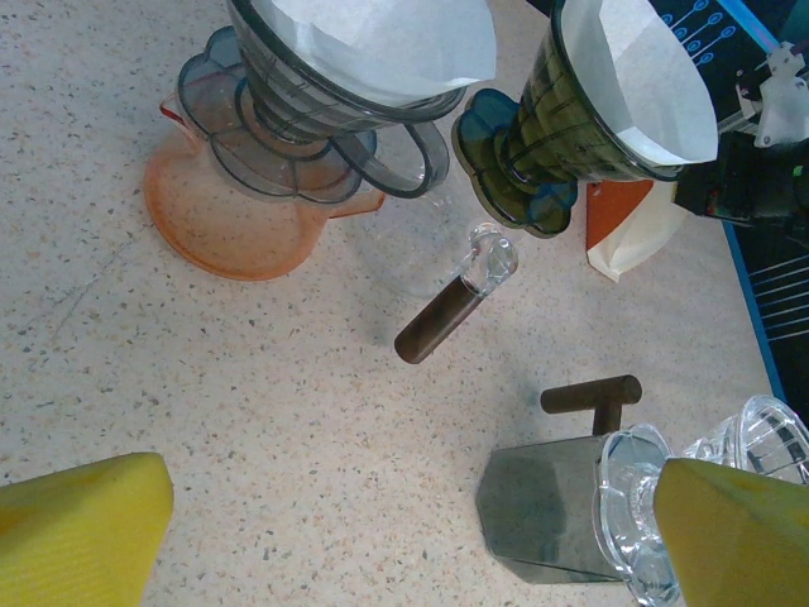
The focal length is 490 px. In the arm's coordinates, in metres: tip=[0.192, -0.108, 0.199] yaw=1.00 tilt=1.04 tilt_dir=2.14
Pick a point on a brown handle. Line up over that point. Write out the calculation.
Brown handle: at (456, 302)
Going straight down, the gripper lands at: (182, 505)
Error right in the picture ≈ 0.110 m
Error up in the picture ≈ 0.108 m
Picture right, in the arm's axes = (cos(yaw), sin(yaw)) = (cos(1.00), sin(1.00)) = (0.540, 0.841)
Picture up, in the arm's axes = (-sin(yaw), cos(yaw)) = (-0.841, 0.540)
Move = error right × picture right + error up × picture up = 0.110 × (0.540, 0.841) + 0.108 × (-0.841, 0.540) = (-0.031, 0.151) m
New position = tip + move = (0.192, -0.108) + (-0.031, 0.151) = (0.161, 0.043) m
Distance to move = √((-0.031)² + 0.151²) = 0.154 m
Lined up already (within 0.02 m)? 0.154 ≥ 0.02, so no
